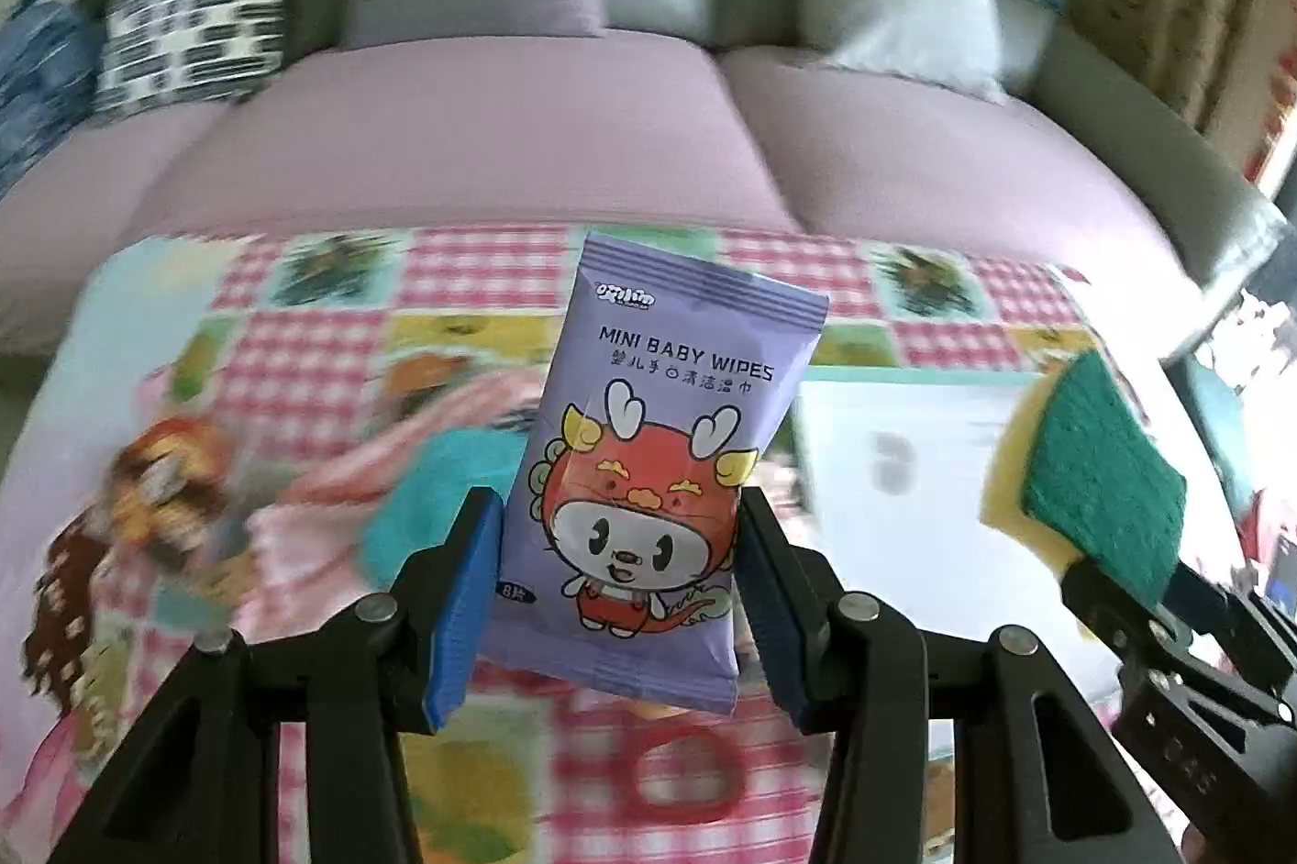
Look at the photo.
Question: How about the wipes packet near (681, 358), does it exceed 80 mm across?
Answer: no

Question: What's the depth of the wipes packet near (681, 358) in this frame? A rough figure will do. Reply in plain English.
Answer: The wipes packet near (681, 358) lies at roughly 12 cm from the camera.

